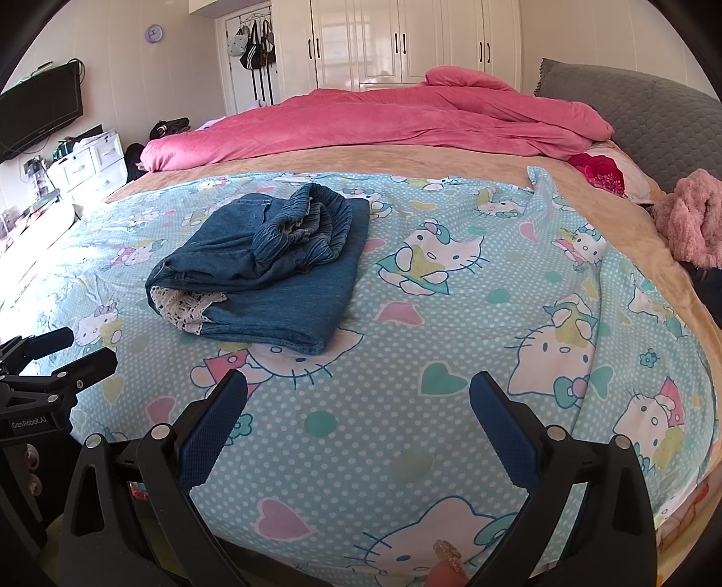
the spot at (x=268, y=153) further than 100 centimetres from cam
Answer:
No.
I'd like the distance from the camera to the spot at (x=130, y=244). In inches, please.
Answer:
15 inches.
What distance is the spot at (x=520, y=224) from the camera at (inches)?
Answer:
11 inches.
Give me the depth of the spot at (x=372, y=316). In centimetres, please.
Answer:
21 centimetres.
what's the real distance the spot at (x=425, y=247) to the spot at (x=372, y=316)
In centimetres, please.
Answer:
10 centimetres.
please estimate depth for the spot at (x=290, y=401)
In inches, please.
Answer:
6 inches.
